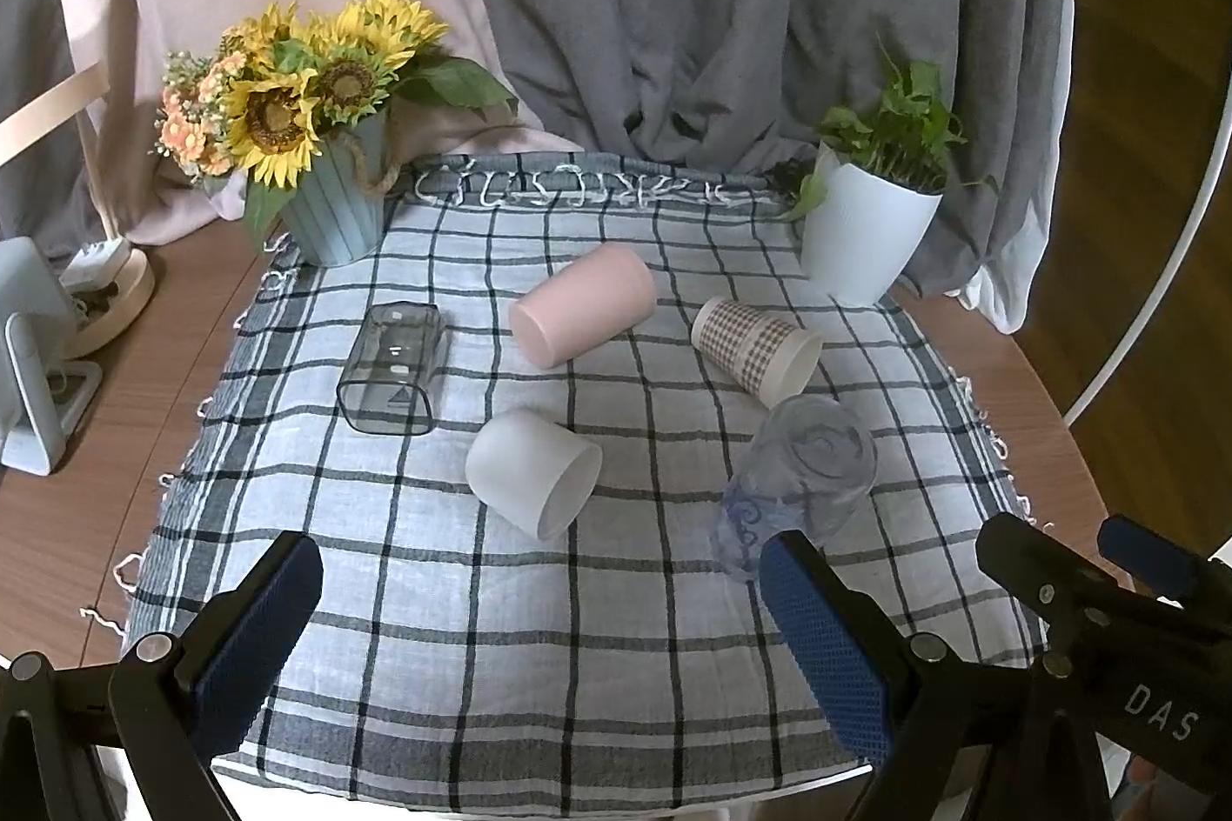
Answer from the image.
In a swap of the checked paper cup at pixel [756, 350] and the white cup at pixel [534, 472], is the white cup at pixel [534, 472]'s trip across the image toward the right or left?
right
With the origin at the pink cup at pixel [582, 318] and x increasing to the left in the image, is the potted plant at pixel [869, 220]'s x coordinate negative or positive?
negative
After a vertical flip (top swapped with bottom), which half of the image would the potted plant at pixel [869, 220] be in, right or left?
right
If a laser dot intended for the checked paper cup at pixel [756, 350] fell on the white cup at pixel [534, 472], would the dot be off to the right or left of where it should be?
left
